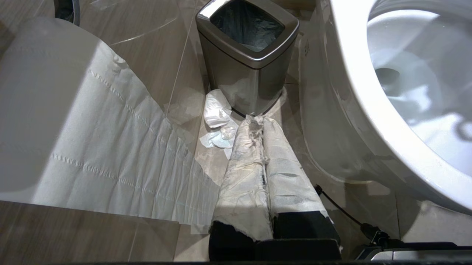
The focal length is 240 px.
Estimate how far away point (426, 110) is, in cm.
52.1
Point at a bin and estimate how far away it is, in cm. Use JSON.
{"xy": [246, 55], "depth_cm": 51.0}
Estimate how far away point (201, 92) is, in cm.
73.3
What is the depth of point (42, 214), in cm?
21.1
